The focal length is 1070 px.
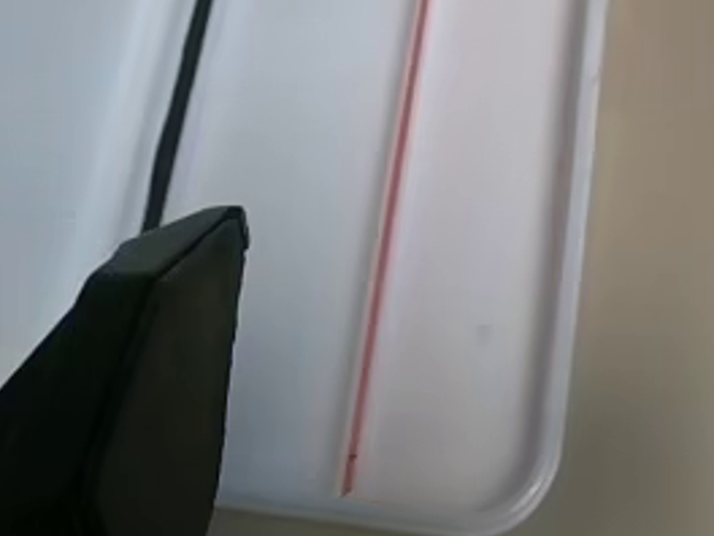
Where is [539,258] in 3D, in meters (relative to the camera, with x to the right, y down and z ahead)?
(0.036, -0.002, 0.211)

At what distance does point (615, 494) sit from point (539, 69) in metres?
0.088

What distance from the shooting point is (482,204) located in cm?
21.5

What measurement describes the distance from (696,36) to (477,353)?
8.6 centimetres

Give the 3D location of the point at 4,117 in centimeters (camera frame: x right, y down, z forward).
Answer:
(-6.1, -2.7, 19.2)

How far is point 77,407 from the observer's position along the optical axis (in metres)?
0.087

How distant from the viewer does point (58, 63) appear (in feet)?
0.663

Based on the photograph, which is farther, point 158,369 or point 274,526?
point 274,526

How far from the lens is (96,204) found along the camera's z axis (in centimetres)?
20.6

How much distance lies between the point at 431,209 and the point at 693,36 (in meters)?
0.070

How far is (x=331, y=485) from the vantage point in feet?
0.659

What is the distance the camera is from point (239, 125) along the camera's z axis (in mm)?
223

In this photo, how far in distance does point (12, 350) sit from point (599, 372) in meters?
0.107

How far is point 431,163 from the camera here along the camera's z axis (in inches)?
8.58

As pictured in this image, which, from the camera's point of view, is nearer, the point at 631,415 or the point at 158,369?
the point at 158,369

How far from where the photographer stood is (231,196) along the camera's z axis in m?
0.219

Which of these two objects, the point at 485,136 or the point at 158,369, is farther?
the point at 485,136

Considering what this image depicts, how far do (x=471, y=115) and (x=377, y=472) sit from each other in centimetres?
7.5

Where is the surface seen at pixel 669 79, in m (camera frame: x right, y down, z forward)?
(0.067, -0.040, 0.222)

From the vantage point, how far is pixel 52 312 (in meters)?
0.198
